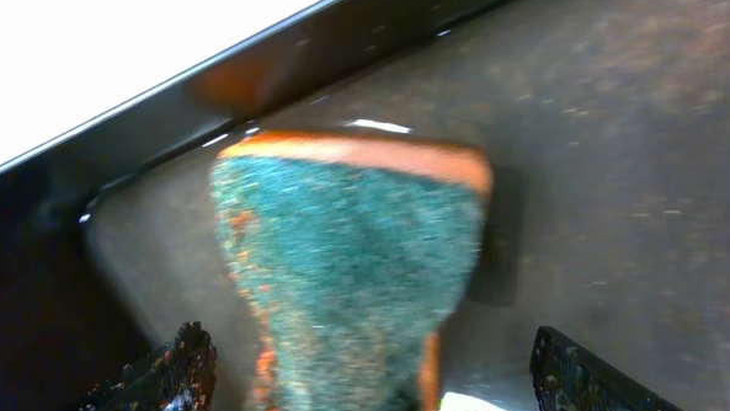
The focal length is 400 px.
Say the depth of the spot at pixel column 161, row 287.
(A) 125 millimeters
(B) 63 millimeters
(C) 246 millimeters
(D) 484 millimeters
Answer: (A)
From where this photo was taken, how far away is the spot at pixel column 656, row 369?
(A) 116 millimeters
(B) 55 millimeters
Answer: (A)
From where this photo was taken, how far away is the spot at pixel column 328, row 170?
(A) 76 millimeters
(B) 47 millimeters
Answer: (A)
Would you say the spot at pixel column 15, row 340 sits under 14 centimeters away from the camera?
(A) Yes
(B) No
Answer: (A)
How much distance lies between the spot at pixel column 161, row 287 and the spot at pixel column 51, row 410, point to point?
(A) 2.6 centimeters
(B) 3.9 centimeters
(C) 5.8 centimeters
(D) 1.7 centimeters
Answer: (B)
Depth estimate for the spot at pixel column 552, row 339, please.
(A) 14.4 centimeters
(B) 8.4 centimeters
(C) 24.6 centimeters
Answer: (B)
